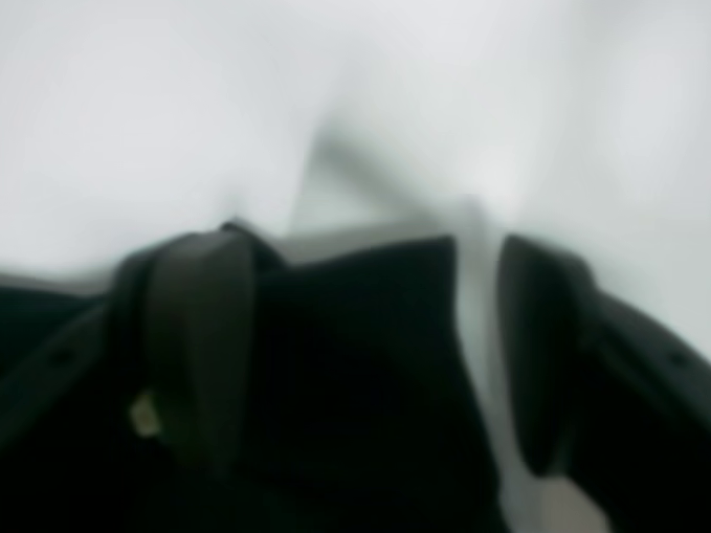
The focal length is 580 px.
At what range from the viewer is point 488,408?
0.123 meters

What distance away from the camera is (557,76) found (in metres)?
0.146

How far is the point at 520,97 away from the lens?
0.488 ft

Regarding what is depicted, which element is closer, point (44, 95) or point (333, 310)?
point (333, 310)

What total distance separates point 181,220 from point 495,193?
9.4cm

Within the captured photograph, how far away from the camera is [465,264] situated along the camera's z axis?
0.458ft

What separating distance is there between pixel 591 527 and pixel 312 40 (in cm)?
14.9

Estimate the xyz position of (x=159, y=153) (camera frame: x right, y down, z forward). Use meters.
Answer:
(-0.061, -0.035, 0.183)

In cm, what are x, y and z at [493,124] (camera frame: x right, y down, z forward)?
(3.6, -3.7, 15.1)

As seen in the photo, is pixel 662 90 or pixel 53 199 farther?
pixel 53 199

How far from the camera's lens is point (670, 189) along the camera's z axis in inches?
5.32

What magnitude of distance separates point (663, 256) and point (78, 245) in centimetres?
17.2

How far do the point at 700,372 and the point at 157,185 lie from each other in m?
0.158

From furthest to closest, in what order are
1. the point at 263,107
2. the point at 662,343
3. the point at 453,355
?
1. the point at 263,107
2. the point at 453,355
3. the point at 662,343

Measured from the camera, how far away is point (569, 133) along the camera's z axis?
0.473 feet

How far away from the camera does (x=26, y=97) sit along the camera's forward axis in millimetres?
202

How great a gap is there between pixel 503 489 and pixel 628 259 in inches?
2.45

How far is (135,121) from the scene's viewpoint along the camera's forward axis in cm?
18.7

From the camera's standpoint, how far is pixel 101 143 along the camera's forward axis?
191 mm

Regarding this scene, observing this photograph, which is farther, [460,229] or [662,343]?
[460,229]

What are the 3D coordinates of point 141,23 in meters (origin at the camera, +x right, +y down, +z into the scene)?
(-0.068, -0.077, 0.190)

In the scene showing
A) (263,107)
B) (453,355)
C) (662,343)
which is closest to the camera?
(662,343)

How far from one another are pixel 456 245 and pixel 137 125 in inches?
4.34
